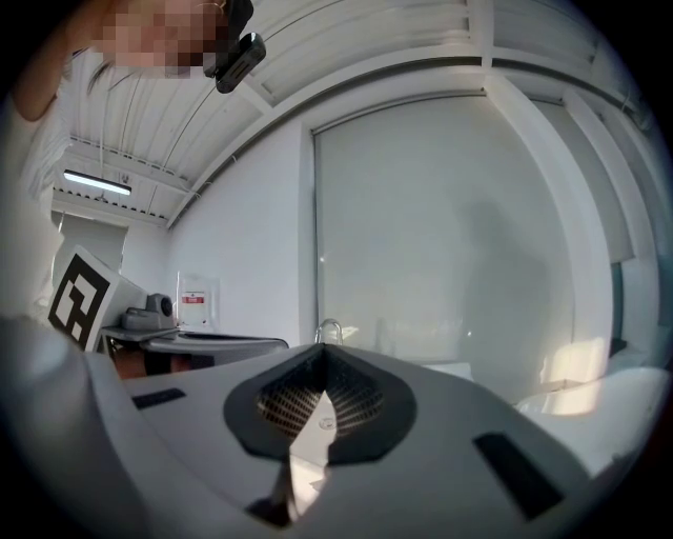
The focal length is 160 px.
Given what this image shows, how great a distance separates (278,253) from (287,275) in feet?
0.508

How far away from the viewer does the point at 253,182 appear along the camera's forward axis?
44.95 inches

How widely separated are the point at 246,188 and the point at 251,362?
1495 mm

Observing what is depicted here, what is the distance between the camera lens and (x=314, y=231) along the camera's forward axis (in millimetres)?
980

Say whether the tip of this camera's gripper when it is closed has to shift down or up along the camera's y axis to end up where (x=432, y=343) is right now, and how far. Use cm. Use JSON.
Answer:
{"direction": "down", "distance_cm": 29.1}

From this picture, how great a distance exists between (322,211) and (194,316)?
131.2cm

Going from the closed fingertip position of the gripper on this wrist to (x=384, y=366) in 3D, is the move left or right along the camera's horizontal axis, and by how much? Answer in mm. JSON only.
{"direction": "right", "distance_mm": 33}

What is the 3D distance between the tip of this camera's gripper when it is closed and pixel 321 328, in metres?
0.470

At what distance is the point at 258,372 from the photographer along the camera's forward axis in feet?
0.211

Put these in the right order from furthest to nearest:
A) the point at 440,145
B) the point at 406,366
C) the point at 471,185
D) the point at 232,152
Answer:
the point at 232,152 > the point at 440,145 > the point at 471,185 > the point at 406,366

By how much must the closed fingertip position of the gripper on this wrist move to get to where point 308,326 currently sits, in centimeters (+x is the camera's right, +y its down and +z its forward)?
(-12.6, 26.5, 71.7)

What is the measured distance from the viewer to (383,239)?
787 mm

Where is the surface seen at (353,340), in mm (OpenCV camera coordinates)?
(107, 377, 779)

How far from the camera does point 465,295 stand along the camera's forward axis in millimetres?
581

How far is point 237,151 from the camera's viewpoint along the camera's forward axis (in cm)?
131.3

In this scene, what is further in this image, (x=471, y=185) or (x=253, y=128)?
(x=253, y=128)

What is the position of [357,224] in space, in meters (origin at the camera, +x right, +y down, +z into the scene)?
(0.133, -0.242, 0.861)

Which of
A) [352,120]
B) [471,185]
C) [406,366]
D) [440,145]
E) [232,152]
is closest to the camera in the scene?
[406,366]

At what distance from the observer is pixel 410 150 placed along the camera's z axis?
772 mm

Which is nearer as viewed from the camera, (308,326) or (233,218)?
(308,326)

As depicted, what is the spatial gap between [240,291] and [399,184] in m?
1.216

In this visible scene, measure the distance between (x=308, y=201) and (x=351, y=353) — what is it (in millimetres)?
1016

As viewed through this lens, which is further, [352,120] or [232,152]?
[232,152]

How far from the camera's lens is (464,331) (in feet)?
1.834

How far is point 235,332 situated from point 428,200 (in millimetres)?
1481

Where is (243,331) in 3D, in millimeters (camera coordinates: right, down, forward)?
(-613, 430, 958)

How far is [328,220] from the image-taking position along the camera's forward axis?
0.948m
